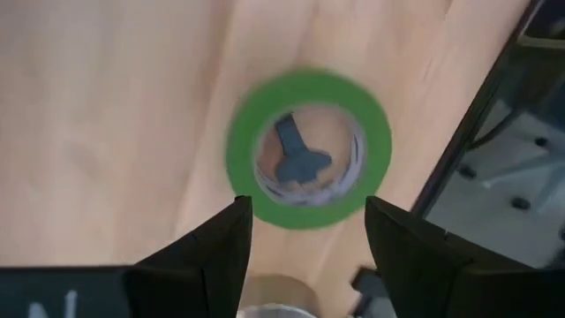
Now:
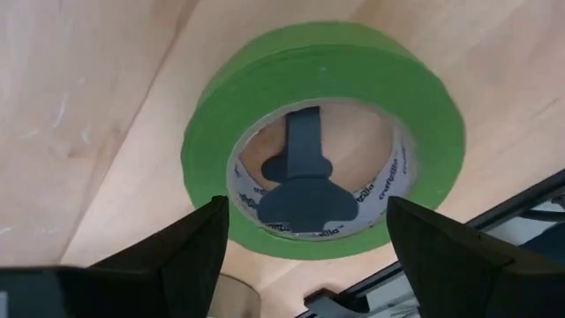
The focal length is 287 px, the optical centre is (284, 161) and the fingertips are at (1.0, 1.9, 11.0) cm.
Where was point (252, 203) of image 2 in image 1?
[278, 194]
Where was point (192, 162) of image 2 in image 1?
[234, 173]
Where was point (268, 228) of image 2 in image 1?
[294, 208]
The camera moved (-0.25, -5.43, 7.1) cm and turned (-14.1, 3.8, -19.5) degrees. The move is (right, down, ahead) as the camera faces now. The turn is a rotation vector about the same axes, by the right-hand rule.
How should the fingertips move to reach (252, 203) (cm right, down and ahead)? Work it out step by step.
In image 1: (278, 194)
Lens distortion: small
With the camera's turn undone = (278, 194) rotated by (14.1, -3.8, 19.5) degrees = (260, 117)
Parallax in y = 117 - 203 = -86 px
Pixels from centre = 117 - 161 = -44 px
Depth = (focal length × move down - pixels from centre × move ahead) / parallax = (287 × (-5.43) - (-44) × 7.1) / (-86) = (-1558.41 - (-312.4)) / (-86) = -1246.01 / (-86) = 14.5 cm
Right of the camera = (x - centre x) × depth / focal length = (252 - 284) × 14.5 / 287 = -1.6 cm
Down from the camera = (y - centre y) × depth / focal length = (203 - 161) × 14.5 / 287 = 2.1 cm
From the fingertips = (right, down, depth) - fingertips = (-1.6, 2.1, 14.5) - (1.0, 1.9, 11.0) = (-2.6, 0.2, 3.5) cm
Between the fingers? no
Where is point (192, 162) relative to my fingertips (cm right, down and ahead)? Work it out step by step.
In image 1: (234, 173)
Lens distortion: small
With the camera's turn undone = (234, 173) rotated by (14.1, -3.8, 19.5) degrees = (224, 81)
Parallax in y = 81 - 162 = -81 px
Pixels from centre = 81 - 161 = -80 px
Depth = (focal length × move down - pixels from centre × move ahead) / parallax = (287 × (-5.43) - (-80) × 7.1) / (-81) = (-1558.41 - (-568)) / (-81) = -990.41 / (-81) = 12.2 cm
Right of the camera = (x - centre x) × depth / focal length = (192 - 284) × 12.2 / 287 = -3.9 cm
Down from the camera = (y - centre y) × depth / focal length = (162 - 161) × 12.2 / 287 = 0.0 cm
From the fingertips = (right, down, depth) - fingertips = (-3.9, 0.0, 12.2) - (1.0, 1.9, 11.0) = (-4.9, -1.9, 1.2) cm
Between the fingers? no
